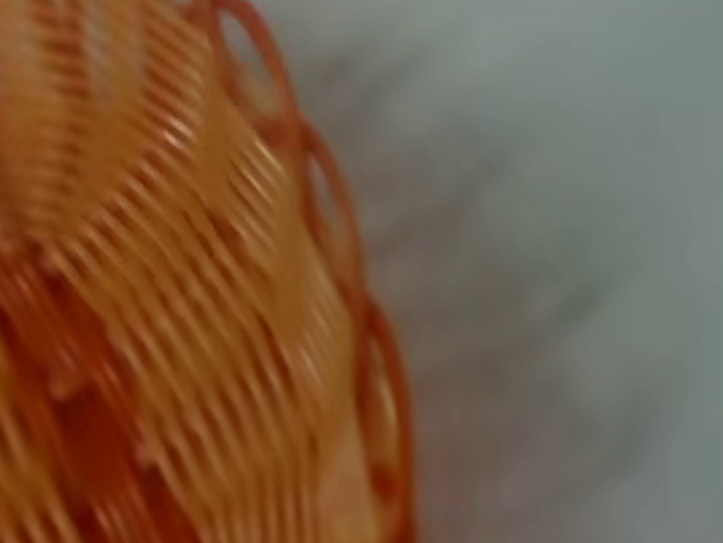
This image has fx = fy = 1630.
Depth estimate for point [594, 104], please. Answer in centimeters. 28.7cm
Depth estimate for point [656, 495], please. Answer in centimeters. 25.2cm
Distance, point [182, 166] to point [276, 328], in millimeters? 39mm
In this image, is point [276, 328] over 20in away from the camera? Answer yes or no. No
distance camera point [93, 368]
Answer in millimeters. 286mm
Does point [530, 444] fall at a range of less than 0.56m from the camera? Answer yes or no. Yes
